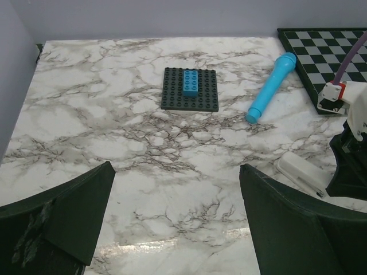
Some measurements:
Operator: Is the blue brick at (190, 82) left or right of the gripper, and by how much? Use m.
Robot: right: 0.021 m
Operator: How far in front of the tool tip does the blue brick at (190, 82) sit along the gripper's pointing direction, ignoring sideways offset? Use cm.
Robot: ~34.3 cm
